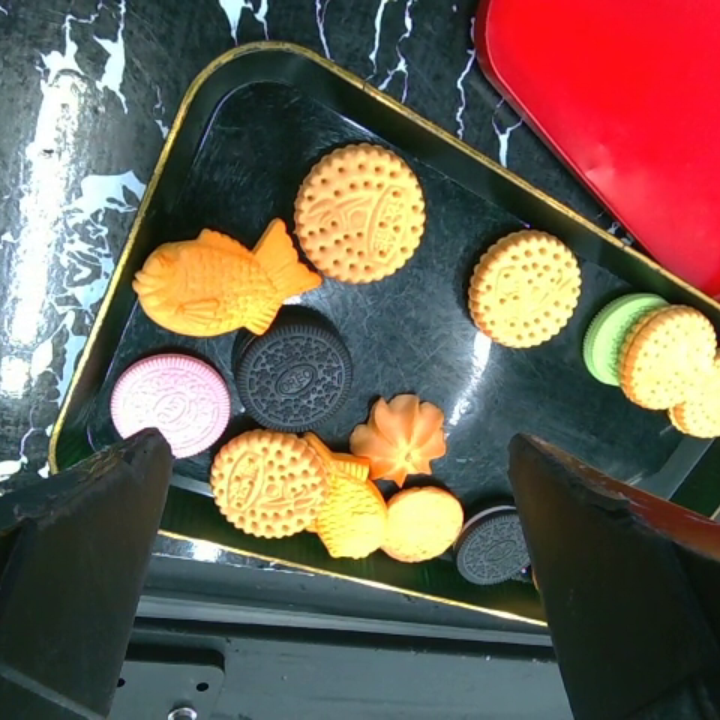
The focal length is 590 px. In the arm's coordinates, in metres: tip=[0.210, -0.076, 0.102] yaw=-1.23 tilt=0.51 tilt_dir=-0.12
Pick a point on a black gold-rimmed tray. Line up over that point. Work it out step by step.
Black gold-rimmed tray: at (269, 105)
Going straight down, the gripper lands at: (294, 336)
Offset right in the picture ≈ -0.005 m
Offset up in the picture ≈ 0.079 m
Picture right, in the arm's axes = (cos(yaw), sin(yaw)) = (cos(-1.23), sin(-1.23)) = (0.334, -0.942)
Picture up, in the arm's axes = (-sin(yaw), cos(yaw)) = (0.942, 0.334)
Move = offset right × picture right + offset up × picture up = -0.005 × (0.334, -0.942) + 0.079 × (0.942, 0.334) = (0.073, 0.031) m
Goal = tip + move = (0.210, -0.076) + (0.073, 0.031) = (0.283, -0.045) m
Distance to move = √(0.073² + 0.031²) = 0.079 m
Lined up already (within 0.02 m)? 0.079 ≥ 0.02, so no
